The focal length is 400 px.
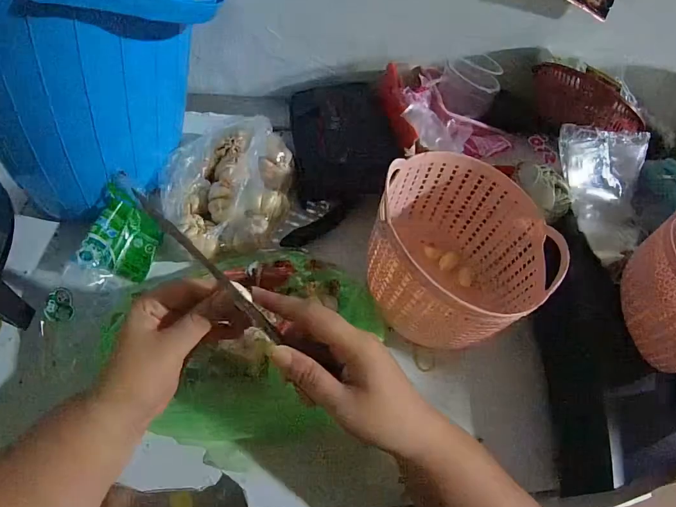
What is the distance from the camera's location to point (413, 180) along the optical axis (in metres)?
0.41

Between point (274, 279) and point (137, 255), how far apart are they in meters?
0.14

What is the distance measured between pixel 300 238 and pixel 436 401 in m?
0.23

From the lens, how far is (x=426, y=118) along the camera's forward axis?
0.44 m

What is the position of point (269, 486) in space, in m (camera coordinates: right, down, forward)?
(-0.054, 0.198, 0.290)

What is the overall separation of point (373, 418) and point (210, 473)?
162 mm

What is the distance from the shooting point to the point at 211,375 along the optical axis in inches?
12.89

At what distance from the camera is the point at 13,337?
0.982 feet

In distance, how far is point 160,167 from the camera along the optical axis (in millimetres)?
392

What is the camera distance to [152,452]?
285 millimetres

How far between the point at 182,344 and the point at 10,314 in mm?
242

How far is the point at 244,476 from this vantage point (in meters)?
0.29

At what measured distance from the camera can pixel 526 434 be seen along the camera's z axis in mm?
364

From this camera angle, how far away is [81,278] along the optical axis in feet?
1.12

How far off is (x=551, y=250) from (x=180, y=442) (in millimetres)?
393

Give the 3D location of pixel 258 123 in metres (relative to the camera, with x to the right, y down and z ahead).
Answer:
(-0.089, -0.153, 0.437)

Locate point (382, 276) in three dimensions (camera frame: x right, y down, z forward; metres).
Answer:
(0.040, 0.020, 0.357)
